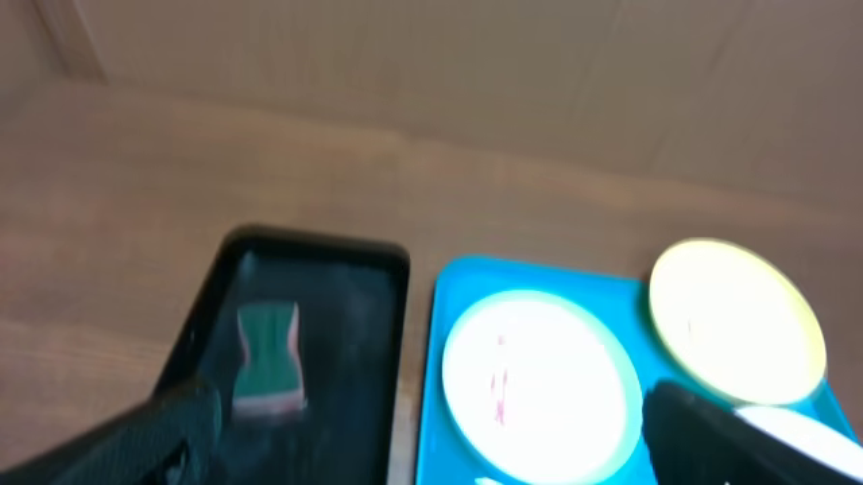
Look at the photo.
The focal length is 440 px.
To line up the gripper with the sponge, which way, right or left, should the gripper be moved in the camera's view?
left
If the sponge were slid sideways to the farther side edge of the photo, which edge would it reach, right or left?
right
